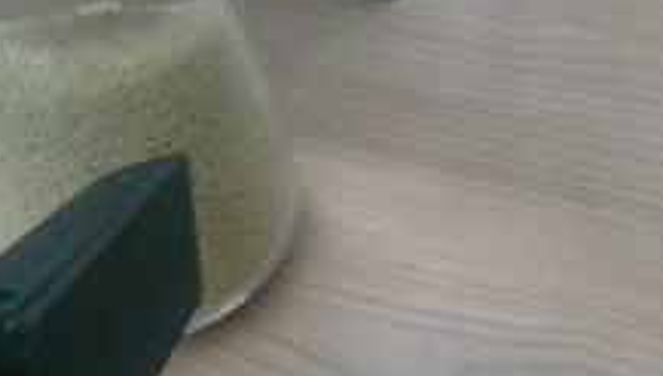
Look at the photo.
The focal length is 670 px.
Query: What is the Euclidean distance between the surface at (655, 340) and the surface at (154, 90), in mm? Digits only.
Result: 77
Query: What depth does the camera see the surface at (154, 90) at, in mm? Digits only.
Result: 74
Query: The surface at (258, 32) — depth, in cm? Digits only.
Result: 15.7
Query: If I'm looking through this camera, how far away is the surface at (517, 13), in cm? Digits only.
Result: 15.3
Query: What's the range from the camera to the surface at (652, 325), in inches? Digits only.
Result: 3.8
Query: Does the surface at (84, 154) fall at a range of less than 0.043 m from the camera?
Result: No.
